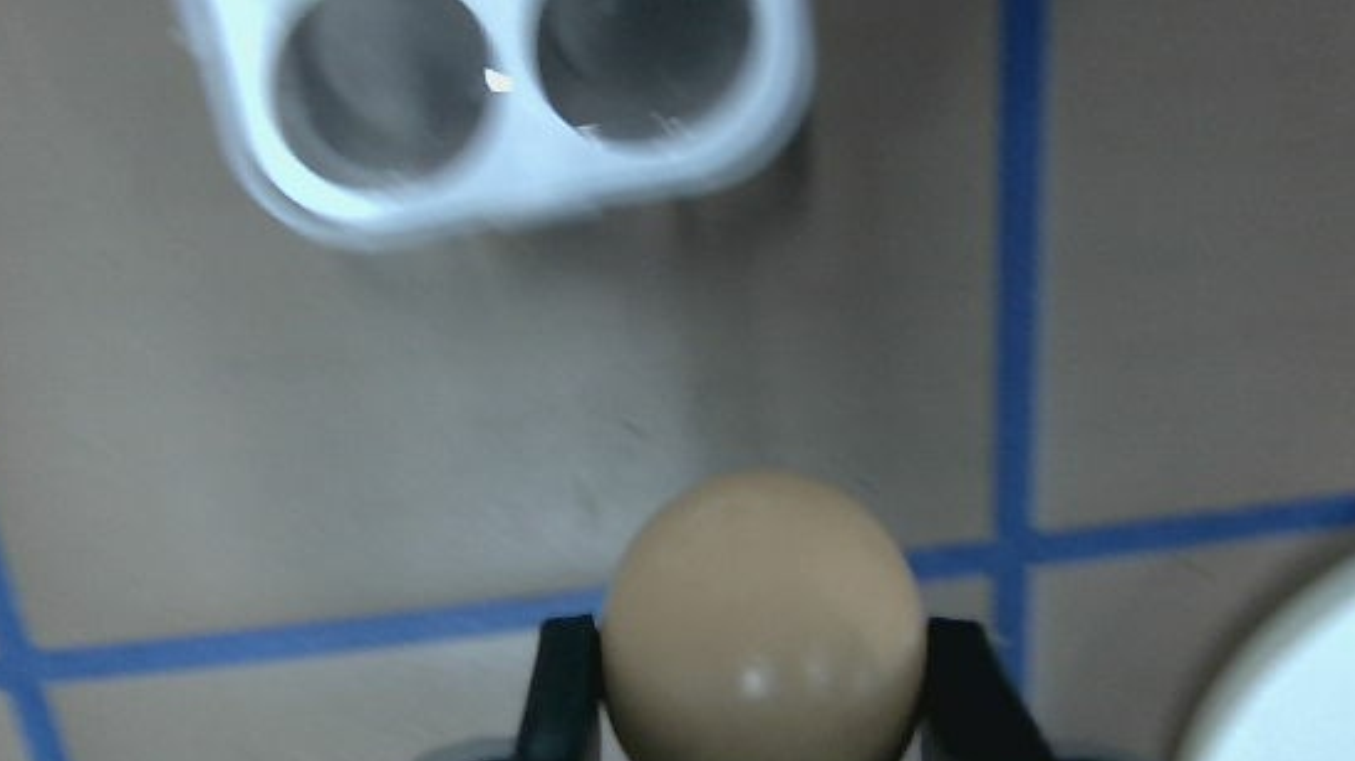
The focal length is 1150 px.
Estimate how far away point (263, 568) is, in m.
0.271
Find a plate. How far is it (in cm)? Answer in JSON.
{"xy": [1328, 712], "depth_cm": 30.8}
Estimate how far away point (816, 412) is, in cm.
26.8
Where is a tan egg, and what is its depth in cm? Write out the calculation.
Location: (764, 650)
Edge pixels: (603, 655), (927, 655)
Apparent span = 927 - 603 = 324 px
True span ~ 3.9 cm
Distance from the camera = focal length * true span / apparent span = 1150 * 3.9 / 324 = 13.8 cm
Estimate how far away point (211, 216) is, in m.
0.240
